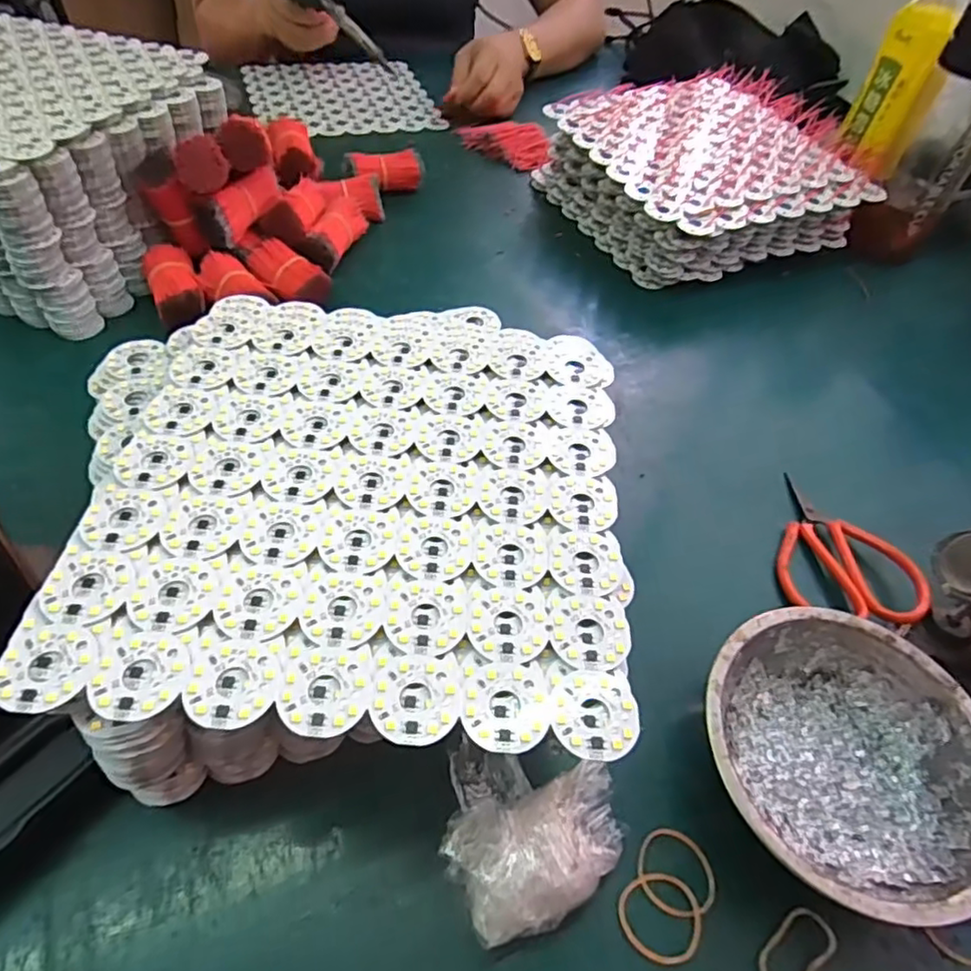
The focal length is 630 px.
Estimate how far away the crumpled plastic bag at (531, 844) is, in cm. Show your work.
Endpoints: (491, 754), (491, 949)
Physical span ≈ 8.1 cm
Span in the image = 949 - 754 = 195 px
Distance = focal length * physical span / span in the image = 630 * 8.1 / 195 = 26.2 cm
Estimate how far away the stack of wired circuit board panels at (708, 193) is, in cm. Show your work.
Endpoints: (544, 198), (850, 150)
Physical span ≈ 30.0 cm
Span in the image = sqrt((850 - 544)^2 + (198 - 150)^2) = 310 px
Distance = focal length * physical span / span in the image = 630 * 30.0 / 310 = 61.0 cm
